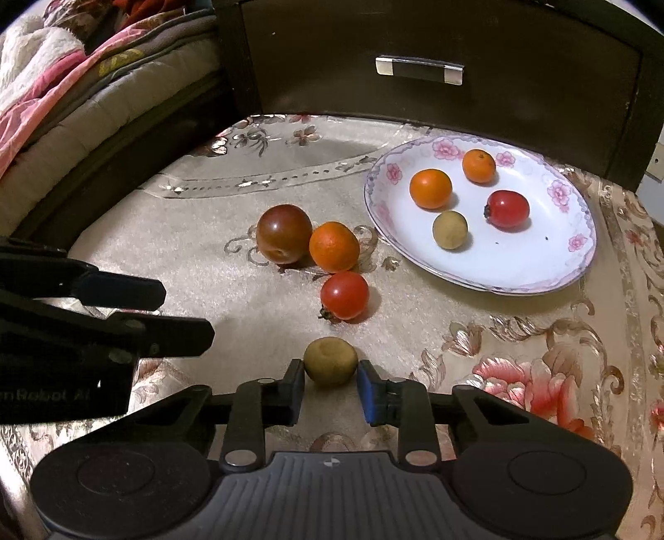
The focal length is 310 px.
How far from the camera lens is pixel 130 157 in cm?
28.6

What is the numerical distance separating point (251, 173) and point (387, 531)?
0.33m

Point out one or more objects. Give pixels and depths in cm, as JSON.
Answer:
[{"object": "small tan fruit", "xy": [330, 362], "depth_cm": 13.9}, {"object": "plate", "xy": [581, 249], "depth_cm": 15.9}]

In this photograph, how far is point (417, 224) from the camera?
0.22 meters

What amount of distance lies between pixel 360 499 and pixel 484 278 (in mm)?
173

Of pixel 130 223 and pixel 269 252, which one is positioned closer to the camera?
pixel 269 252

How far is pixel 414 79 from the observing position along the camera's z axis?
26.0cm

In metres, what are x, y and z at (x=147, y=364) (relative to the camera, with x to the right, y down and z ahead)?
(-0.132, 0.050, 0.184)

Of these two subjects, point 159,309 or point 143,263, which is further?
point 143,263

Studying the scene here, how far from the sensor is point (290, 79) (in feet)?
1.05

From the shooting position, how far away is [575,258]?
0.520 feet

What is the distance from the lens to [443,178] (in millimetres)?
212

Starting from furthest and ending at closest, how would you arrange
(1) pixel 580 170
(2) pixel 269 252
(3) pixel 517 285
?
(1) pixel 580 170
(2) pixel 269 252
(3) pixel 517 285

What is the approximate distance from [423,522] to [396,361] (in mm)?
134

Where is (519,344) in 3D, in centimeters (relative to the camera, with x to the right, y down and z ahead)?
(11.3, 3.2, 16.1)

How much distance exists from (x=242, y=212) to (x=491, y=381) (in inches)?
9.43

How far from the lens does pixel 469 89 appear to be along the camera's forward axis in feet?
0.79

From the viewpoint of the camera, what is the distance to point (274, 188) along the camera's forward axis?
28.0cm
